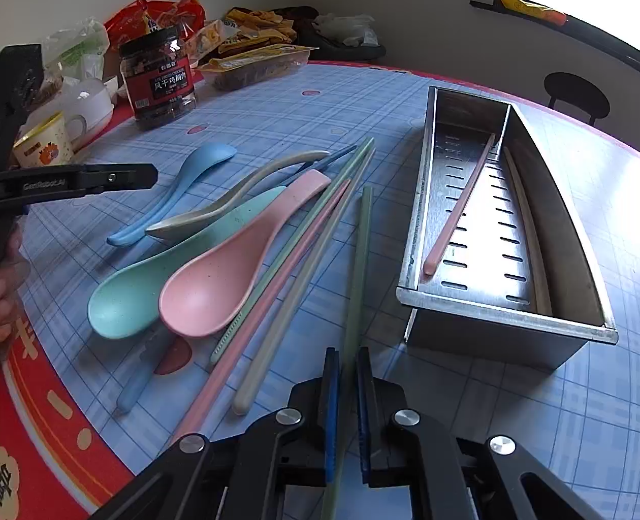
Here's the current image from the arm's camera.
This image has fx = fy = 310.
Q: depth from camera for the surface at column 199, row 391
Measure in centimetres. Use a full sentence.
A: Seen from the camera, the surface at column 199, row 391 lies at a depth of 12.2 centimetres.
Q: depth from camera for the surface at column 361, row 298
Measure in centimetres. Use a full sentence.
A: Seen from the camera, the surface at column 361, row 298 lies at a depth of 15.2 centimetres.
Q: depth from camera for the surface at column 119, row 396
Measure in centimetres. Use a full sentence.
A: Seen from the camera, the surface at column 119, row 396 lies at a depth of 11.6 centimetres.
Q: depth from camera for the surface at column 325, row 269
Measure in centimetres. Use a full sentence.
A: Seen from the camera, the surface at column 325, row 269 lies at a depth of 16.8 centimetres.
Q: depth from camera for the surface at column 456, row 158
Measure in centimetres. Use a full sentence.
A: Seen from the camera, the surface at column 456, row 158 lies at a depth of 24.5 centimetres.
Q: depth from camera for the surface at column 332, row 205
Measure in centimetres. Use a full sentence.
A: Seen from the camera, the surface at column 332, row 205 lies at a depth of 20.0 centimetres.
